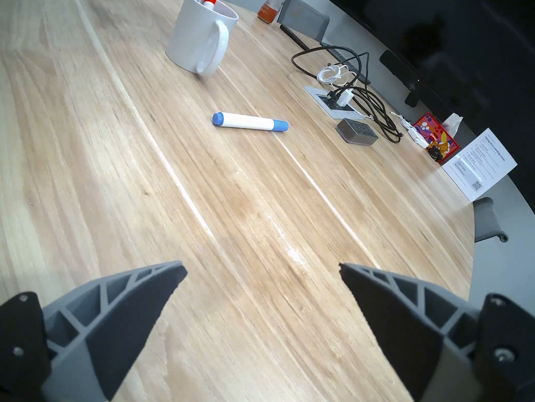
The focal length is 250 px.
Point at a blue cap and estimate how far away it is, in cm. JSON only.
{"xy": [279, 124], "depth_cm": 39.1}
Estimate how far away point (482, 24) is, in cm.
85.0
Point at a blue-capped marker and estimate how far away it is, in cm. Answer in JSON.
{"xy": [222, 118], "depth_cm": 31.8}
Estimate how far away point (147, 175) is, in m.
0.23
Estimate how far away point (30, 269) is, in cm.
13.5
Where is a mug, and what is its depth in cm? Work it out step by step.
Location: (198, 41)
Edge pixels: (187, 70), (211, 9)
Size in the image = √((211 - 187)² + (70 - 9)²) = 66 px
Physical size ≈ 9.3 cm
Distance from the camera = focal length × physical size / size in the image = 250 × 9.3 / 66 = 35.2 cm
